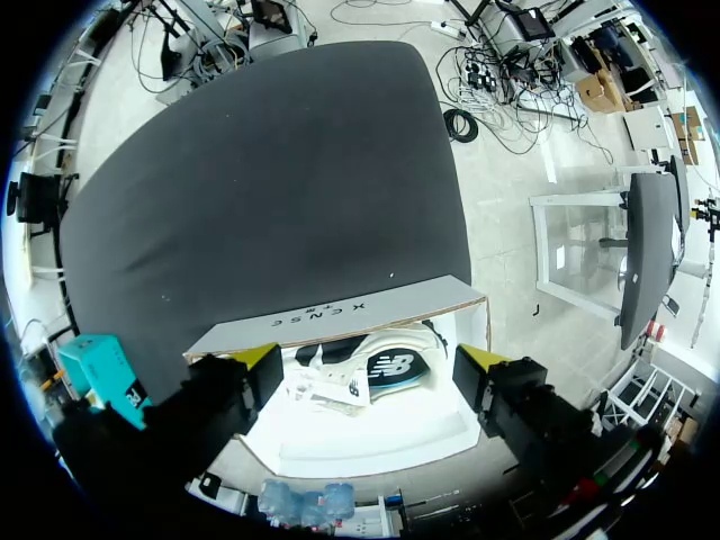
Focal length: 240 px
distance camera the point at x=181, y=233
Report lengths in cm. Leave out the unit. 29.2
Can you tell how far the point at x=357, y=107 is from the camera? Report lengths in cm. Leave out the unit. 27.7
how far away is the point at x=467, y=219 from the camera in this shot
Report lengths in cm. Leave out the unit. 109.2
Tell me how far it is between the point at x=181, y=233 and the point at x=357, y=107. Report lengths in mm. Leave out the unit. 328
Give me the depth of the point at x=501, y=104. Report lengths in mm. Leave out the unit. 962
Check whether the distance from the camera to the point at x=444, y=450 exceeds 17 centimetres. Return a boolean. true
